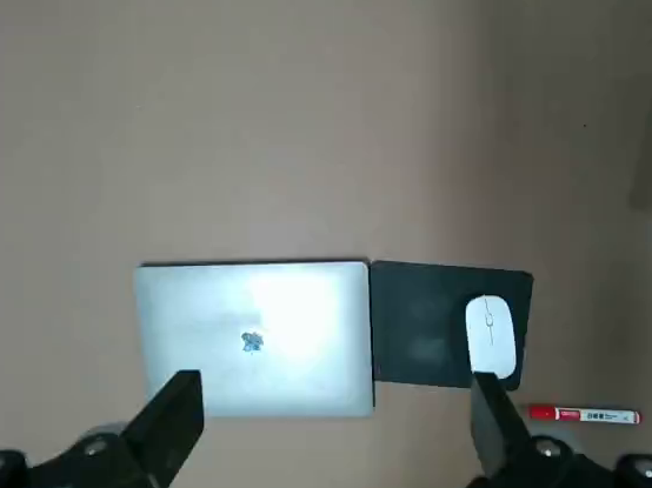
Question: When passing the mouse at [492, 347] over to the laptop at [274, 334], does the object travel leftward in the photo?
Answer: yes

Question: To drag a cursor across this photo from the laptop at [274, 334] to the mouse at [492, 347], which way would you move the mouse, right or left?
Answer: right

